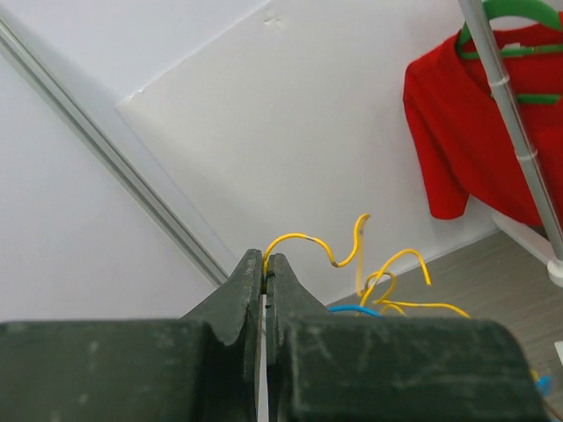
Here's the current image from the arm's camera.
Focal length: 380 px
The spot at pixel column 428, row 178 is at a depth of 27.4 inches.
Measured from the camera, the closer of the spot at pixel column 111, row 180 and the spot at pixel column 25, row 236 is the spot at pixel column 25, row 236.
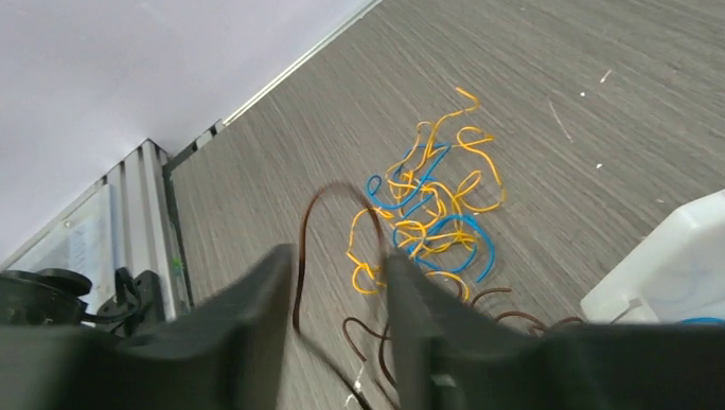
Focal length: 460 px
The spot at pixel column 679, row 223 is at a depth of 6.2 inches.
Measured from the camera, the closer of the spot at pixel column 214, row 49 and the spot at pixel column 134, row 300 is the spot at pixel column 134, row 300.
